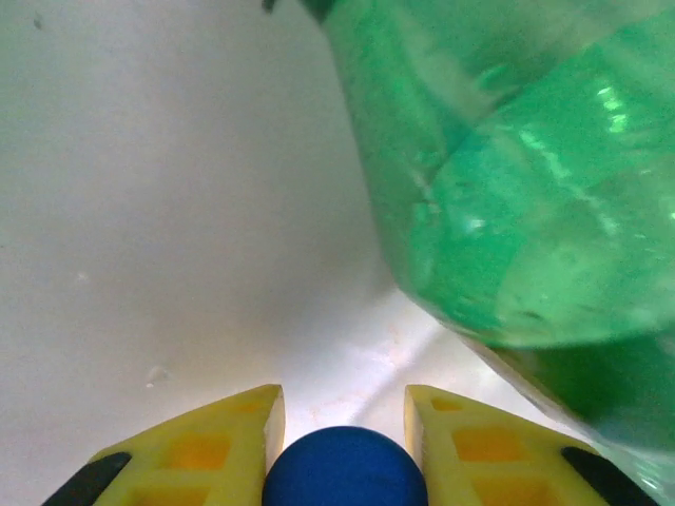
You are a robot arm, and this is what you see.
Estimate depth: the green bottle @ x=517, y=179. Depth: 8.9 cm.
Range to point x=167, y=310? About 8.9 cm from the camera.
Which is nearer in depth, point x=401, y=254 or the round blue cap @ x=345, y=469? The round blue cap @ x=345, y=469, by the look of it.
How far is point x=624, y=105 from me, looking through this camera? Estimated at 9.0 cm.
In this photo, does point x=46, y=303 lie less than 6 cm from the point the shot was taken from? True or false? false
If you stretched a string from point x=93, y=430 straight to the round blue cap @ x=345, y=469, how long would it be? It's about 6.3 cm.
